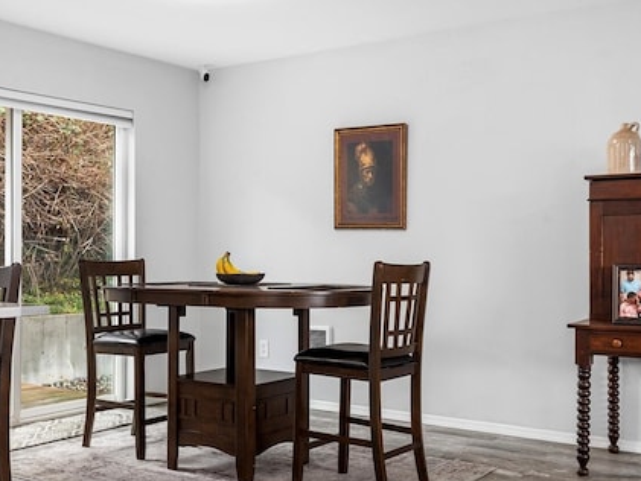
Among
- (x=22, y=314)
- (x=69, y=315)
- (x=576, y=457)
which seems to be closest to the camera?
(x=22, y=314)

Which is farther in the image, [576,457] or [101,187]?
[101,187]

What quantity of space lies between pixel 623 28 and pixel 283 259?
2.42 metres

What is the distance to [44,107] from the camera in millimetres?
4997

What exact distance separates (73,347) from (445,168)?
2.44 metres

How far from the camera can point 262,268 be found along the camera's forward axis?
18.6 feet

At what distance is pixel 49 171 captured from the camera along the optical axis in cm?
513

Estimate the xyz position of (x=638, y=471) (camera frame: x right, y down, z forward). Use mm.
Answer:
(1430, 1038, 3905)

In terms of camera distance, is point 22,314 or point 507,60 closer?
point 22,314

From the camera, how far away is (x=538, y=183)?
4.62 metres

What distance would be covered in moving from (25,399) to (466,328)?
2.53 meters

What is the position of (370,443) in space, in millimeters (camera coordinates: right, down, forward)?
(191, 772, 3279)

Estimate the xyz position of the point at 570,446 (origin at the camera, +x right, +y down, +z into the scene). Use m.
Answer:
(1.27, 1.05, 4.41)

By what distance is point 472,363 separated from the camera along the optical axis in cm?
484

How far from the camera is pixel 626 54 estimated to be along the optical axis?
4.38m

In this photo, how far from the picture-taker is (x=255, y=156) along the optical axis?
572 centimetres

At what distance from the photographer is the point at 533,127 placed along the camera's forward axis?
464 centimetres

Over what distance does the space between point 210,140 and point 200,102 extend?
0.29 m

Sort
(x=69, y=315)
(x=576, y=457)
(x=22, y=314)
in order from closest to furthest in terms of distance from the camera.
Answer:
(x=22, y=314) → (x=576, y=457) → (x=69, y=315)

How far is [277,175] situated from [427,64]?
123cm

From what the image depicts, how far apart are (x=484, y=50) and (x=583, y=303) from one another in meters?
1.48

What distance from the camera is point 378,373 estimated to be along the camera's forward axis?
3270 mm
